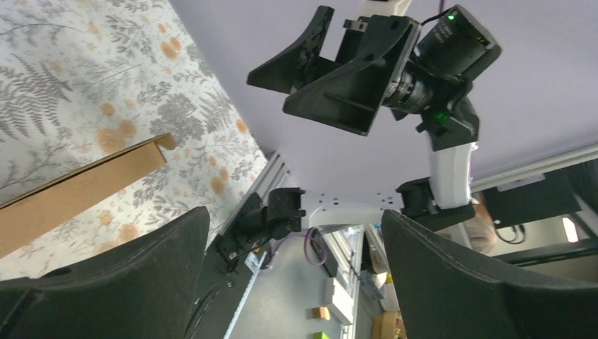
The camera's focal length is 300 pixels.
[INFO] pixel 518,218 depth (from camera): 0.965 m
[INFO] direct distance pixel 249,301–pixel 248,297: 0.009 m
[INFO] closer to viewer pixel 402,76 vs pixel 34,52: Pixel 402,76
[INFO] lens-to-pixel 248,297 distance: 0.593 m
